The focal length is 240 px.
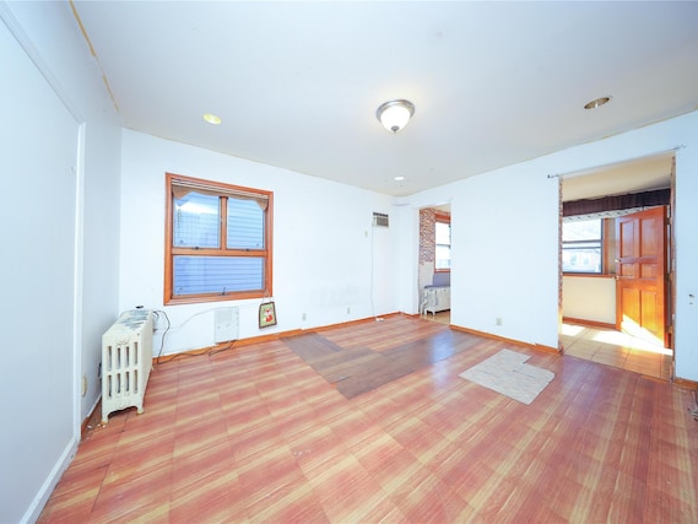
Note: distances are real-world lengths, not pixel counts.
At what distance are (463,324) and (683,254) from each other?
248 centimetres

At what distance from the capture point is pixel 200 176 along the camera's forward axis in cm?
306

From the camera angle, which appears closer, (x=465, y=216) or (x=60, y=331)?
(x=60, y=331)

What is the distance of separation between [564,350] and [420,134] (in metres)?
3.48

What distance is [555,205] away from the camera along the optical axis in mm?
3121

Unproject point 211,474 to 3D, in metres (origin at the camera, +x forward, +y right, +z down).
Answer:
(1.37, -0.80, 1.24)

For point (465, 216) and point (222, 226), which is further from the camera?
point (465, 216)

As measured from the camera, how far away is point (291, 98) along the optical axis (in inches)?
82.8

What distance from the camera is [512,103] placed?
2.13 m

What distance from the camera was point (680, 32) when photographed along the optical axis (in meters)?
1.49

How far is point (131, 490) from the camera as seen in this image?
127 centimetres

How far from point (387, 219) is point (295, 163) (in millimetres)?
2313

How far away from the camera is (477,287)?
3931mm

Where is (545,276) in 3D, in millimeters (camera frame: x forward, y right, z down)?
(3221, 2682, 205)

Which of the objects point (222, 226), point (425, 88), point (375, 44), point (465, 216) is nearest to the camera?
point (375, 44)

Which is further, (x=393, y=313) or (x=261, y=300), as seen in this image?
(x=393, y=313)

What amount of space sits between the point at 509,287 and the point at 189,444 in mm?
4123

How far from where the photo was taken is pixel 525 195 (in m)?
3.39

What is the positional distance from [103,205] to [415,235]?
462 centimetres

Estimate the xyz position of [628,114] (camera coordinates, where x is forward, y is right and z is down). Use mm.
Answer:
(2288, 2710, -1421)

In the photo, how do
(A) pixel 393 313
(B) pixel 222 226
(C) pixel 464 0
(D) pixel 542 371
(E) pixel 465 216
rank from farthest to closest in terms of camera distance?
(A) pixel 393 313, (E) pixel 465 216, (B) pixel 222 226, (D) pixel 542 371, (C) pixel 464 0

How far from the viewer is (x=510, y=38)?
1509mm

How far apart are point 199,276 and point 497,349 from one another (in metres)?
4.21
